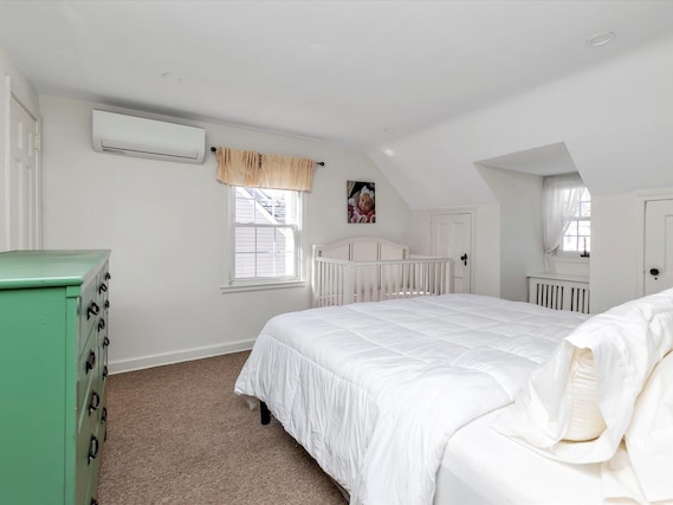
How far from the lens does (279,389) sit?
193cm

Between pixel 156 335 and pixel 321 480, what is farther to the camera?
pixel 156 335

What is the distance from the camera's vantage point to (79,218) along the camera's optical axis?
313cm

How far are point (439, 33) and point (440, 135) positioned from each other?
1.75 meters

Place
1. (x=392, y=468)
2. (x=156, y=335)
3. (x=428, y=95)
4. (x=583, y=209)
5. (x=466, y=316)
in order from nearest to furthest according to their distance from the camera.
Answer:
(x=392, y=468), (x=466, y=316), (x=428, y=95), (x=156, y=335), (x=583, y=209)

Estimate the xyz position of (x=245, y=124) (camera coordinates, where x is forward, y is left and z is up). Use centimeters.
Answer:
(368, 91, 128)

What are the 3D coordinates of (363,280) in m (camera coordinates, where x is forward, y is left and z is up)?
(4.00, -0.31, -0.31)

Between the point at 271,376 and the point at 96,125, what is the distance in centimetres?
252

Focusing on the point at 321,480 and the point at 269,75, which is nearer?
the point at 321,480

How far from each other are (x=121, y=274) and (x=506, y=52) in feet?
11.3

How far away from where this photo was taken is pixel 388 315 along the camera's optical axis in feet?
7.47

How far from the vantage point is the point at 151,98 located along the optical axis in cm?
304

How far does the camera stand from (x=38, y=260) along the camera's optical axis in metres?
1.40

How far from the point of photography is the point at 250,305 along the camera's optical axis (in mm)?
3901

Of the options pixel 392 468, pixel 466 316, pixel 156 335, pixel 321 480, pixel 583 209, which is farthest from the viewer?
pixel 583 209

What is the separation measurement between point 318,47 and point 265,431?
234 centimetres

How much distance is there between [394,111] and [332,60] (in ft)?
3.41

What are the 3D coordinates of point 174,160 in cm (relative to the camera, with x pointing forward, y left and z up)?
(344, 150, 86)

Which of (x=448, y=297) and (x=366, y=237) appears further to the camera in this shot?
(x=366, y=237)

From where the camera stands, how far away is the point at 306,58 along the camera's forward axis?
90.3 inches

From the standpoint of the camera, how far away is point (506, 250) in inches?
160

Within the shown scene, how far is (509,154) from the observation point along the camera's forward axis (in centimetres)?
336

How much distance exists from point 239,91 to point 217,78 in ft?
0.78
